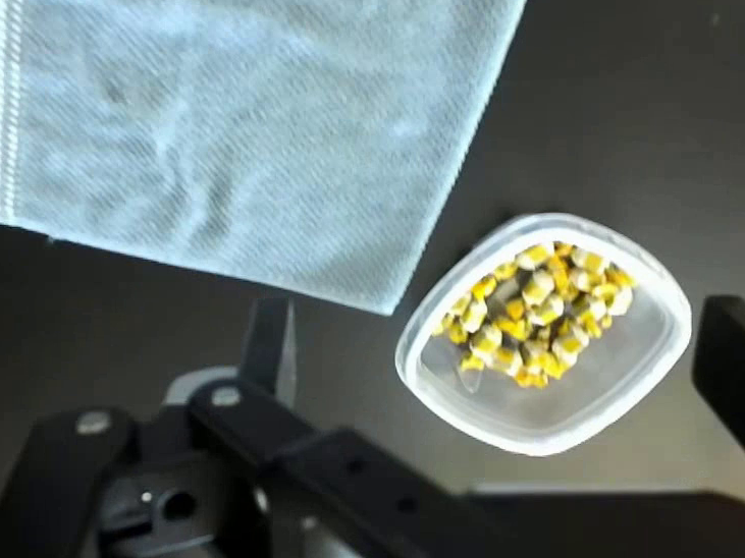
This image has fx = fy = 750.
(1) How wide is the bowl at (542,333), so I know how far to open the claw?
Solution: about 17.3 centimetres
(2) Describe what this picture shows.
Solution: A clear plastic container partly filled with yellow and white kernel-like pieces sits on a dark surface near a light blue cloth, with black gripper parts at the edges of the view.
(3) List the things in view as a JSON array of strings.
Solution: ["light blue cloth", "clear plastic container", "yellow and white kernel-like pieces", "black gripper parts", "dark surface"]
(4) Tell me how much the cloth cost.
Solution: I can't tell the cloth's price from a photo.
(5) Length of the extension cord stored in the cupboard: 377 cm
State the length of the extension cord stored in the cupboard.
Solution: The extension cord is 377 cm long.
